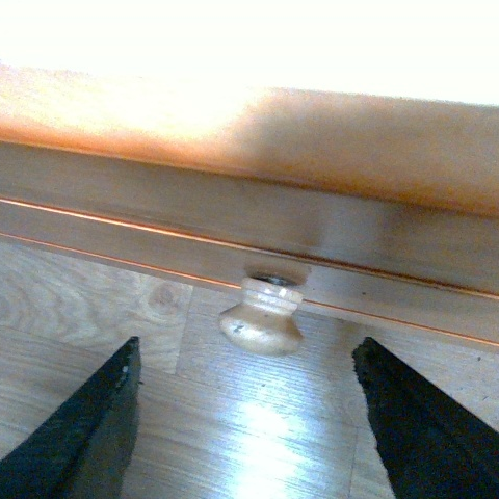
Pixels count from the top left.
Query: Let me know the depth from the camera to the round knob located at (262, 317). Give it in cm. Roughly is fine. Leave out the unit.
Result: 11
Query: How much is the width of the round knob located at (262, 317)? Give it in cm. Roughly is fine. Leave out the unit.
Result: 2
